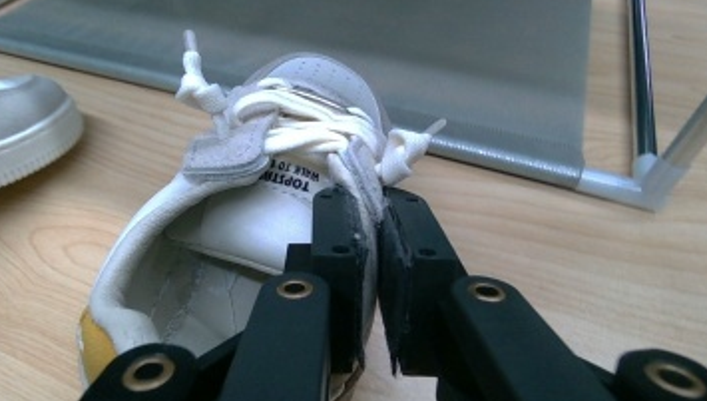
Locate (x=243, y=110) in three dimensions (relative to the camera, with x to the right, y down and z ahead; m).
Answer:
(-0.029, -0.023, 0.112)

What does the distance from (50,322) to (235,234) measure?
0.118 m

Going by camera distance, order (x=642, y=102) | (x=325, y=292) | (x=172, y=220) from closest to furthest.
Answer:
(x=325, y=292) → (x=172, y=220) → (x=642, y=102)

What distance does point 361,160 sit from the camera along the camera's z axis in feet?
0.329

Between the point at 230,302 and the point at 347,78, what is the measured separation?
0.262ft

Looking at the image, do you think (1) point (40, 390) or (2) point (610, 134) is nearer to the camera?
(1) point (40, 390)

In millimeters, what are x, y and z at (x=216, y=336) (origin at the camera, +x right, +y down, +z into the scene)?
(-36, 35, 109)

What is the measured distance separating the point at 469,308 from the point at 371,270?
0.104 ft

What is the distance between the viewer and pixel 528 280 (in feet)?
0.581

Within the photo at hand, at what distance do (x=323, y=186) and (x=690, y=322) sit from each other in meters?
0.155

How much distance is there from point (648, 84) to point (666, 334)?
0.502 ft

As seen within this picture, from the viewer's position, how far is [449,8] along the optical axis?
1.042 ft

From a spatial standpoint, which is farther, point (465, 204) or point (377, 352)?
point (465, 204)

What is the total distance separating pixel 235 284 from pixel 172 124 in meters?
0.162

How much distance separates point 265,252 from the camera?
3.79 inches

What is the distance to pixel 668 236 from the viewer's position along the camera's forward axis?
192 mm

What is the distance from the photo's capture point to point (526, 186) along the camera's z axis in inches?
8.26

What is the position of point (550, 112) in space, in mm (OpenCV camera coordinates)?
(108, -48, 245)

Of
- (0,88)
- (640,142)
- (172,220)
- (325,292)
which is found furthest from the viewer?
(640,142)

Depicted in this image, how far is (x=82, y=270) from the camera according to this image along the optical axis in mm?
177

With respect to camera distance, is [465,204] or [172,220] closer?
[172,220]

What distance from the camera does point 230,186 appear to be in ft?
0.319

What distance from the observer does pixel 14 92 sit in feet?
0.646
